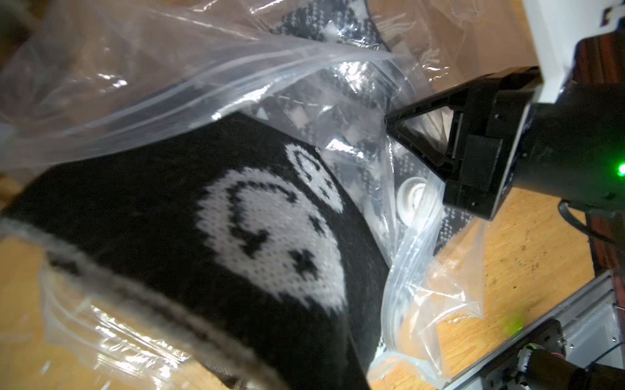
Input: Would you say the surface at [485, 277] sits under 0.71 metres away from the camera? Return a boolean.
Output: true
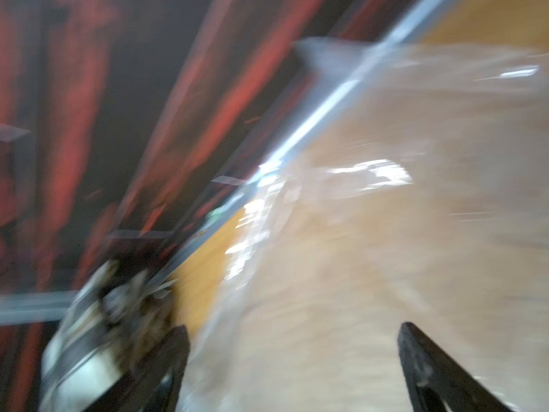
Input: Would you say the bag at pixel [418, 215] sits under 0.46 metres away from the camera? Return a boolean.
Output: true
